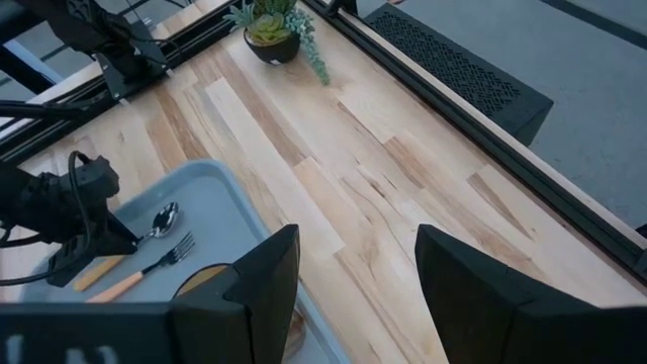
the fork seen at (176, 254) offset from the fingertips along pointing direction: 31cm
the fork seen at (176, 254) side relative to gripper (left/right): Left
